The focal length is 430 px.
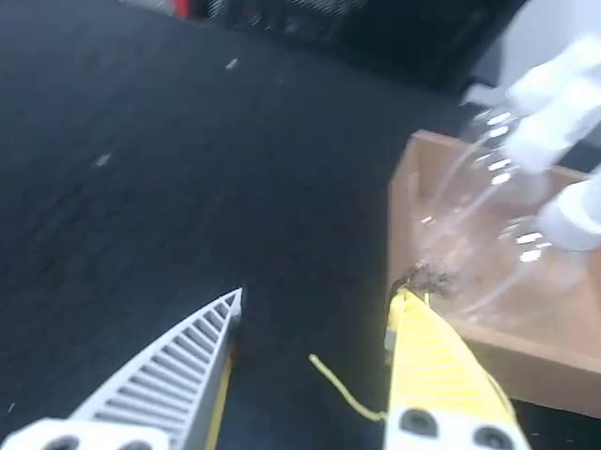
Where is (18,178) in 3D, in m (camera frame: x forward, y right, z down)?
(0.270, -0.172, -0.026)

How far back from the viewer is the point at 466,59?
0.581 m

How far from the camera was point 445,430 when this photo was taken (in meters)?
0.077

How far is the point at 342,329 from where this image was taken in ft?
0.810

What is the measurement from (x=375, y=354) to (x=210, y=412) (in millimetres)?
165

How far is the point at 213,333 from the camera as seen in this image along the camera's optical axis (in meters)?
0.106

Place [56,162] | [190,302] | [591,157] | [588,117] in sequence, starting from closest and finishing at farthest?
1. [588,117]
2. [190,302]
3. [56,162]
4. [591,157]

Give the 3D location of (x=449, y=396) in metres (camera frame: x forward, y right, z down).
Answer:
(0.088, 0.033, 0.036)

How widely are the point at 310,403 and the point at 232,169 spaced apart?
17.0cm

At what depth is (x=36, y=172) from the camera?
27.6 centimetres

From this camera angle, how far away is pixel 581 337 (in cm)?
27.3

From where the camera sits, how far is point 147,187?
0.285 m

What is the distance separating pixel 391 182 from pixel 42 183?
241 mm

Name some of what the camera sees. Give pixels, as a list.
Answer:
- thin yellow strand [338, 388]

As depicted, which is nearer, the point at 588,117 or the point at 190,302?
the point at 588,117

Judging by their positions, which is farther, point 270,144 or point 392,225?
point 270,144

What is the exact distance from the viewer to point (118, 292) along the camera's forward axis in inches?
9.25

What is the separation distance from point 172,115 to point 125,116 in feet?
0.114
